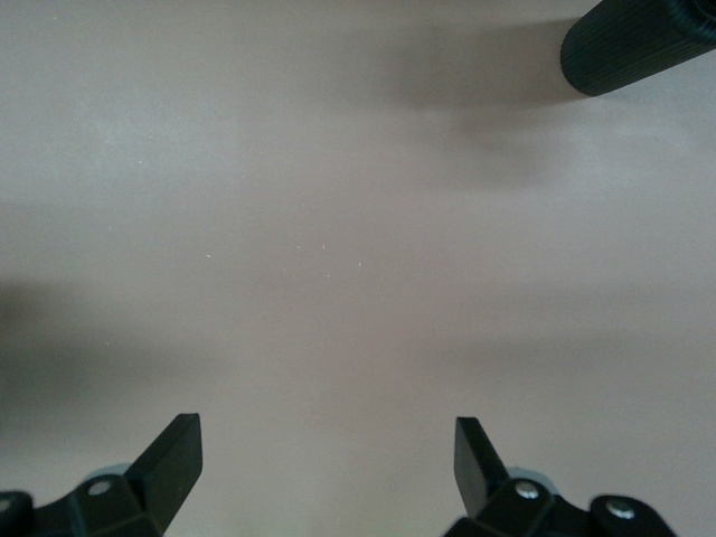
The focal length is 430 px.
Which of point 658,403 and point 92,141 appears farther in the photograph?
point 658,403

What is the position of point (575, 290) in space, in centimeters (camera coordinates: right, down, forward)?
(29.1, 2.7, 58.4)

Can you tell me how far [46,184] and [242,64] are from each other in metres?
0.296

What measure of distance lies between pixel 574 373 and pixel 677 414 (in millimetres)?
169

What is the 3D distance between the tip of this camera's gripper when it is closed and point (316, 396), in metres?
0.461

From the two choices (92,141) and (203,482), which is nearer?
(92,141)

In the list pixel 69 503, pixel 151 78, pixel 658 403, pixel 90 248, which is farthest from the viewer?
pixel 658 403

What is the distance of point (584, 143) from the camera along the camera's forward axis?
1.811ft

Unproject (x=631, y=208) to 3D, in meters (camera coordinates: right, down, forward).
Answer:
(0.357, -0.081, 0.567)

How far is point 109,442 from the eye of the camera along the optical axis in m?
0.615

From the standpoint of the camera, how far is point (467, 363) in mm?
600

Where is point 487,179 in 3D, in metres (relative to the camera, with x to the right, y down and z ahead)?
(0.163, -0.117, 0.558)

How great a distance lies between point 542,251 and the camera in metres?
0.574

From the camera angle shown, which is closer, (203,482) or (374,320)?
(374,320)

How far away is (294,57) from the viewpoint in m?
0.530

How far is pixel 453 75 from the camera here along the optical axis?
1.758 feet

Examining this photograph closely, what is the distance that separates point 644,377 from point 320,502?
50.1 cm

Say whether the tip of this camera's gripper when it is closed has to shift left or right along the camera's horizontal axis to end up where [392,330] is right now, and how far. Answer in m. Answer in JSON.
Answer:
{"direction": "right", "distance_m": 0.053}

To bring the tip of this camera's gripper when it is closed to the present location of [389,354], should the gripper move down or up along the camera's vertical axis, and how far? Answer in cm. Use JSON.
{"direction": "down", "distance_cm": 5.6}

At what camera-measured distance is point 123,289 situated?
0.577m

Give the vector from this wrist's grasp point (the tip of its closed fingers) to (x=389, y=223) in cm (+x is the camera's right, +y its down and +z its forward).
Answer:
(4.9, -12.1, 40.2)

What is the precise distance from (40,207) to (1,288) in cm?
12.5

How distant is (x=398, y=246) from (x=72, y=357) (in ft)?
1.555

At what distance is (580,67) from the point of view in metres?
0.497

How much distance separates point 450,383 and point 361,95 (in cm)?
40.1

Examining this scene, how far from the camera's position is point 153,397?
60.4 centimetres

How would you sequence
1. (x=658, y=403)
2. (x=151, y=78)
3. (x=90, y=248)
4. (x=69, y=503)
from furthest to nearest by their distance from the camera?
1. (x=658, y=403)
2. (x=90, y=248)
3. (x=151, y=78)
4. (x=69, y=503)
